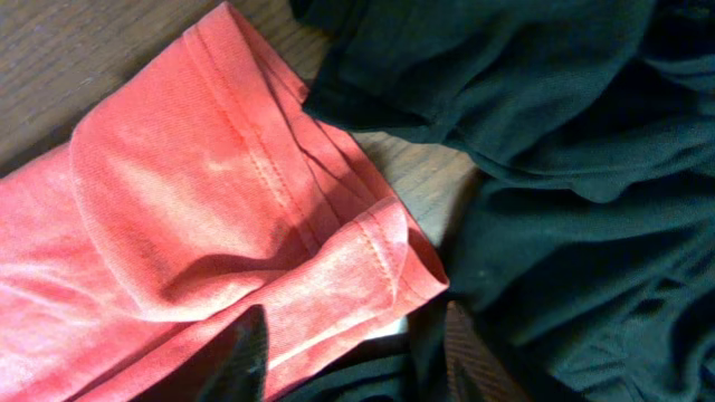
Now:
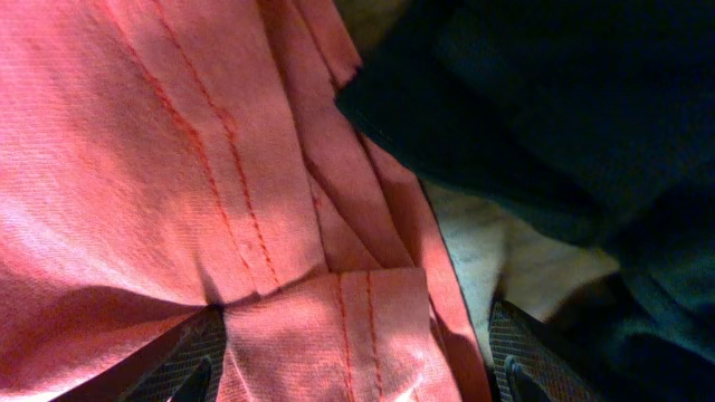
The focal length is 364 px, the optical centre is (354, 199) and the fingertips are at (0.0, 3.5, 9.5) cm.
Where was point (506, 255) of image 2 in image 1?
[416, 170]
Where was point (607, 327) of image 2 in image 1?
[478, 192]
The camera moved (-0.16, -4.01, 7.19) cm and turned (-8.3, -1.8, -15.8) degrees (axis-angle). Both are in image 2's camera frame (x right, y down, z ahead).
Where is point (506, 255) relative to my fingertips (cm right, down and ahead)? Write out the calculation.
Same point in image 1: (416, 170)
Lens distortion: small
Corrected for the turn = (416, 170) rotated by (8.3, 1.8, 15.8) degrees = (442, 137)
Parallax in y = 137 - 255 = -118 px
Pixels from centre = 137 - 199 = -62 px
Depth = (focal length * move down - pixels from centre * move ahead) / parallax = (364 * (-4.01) - (-62) * 7.19) / (-118) = (-1459.64 - (-445.78)) / (-118) = -1013.86 / (-118) = 8.6 cm
Right of the camera = (x - centre x) * depth / focal length = (506 - 354) * 8.6 / 364 = 3.6 cm
Down from the camera = (y - centre y) * depth / focal length = (255 - 199) * 8.6 / 364 = 1.3 cm
Offset = (right, down, depth) - fingertips = (3.6, 1.3, 8.6) - (0.0, 3.5, 9.5) = (3.6, -2.2, -0.9) cm
Between the fingers? no
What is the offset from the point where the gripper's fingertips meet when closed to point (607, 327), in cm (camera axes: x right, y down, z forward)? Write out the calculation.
Same point in image 1: (478, 192)
Lens distortion: small
Corrected for the turn = (478, 192) rotated by (8.3, 1.8, 15.8) degrees = (496, 176)
Parallax in y = 176 - 327 = -151 px
Pixels from centre = 176 - 199 = -23 px
Depth = (focal length * move down - pixels from centre * move ahead) / parallax = (364 * (-4.01) - (-23) * 7.19) / (-151) = (-1459.64 - (-165.37)) / (-151) = -1294.27 / (-151) = 8.6 cm
Right of the camera = (x - centre x) * depth / focal length = (607 - 354) * 8.6 / 364 = 6.0 cm
Down from the camera = (y - centre y) * depth / focal length = (327 - 199) * 8.6 / 364 = 3.0 cm
Offset = (right, down, depth) - fingertips = (6.0, 3.0, 8.6) - (0.0, 3.5, 9.5) = (6.0, -0.5, -0.9) cm
Between the fingers? no
